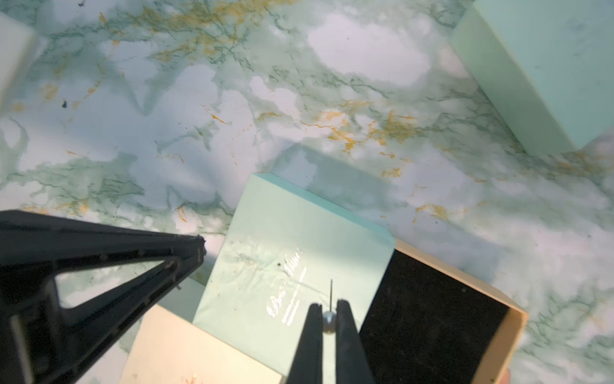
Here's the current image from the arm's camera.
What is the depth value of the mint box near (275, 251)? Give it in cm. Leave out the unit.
14.9
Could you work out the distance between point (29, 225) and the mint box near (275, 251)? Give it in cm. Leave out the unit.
10.7
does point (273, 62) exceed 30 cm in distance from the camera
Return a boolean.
false
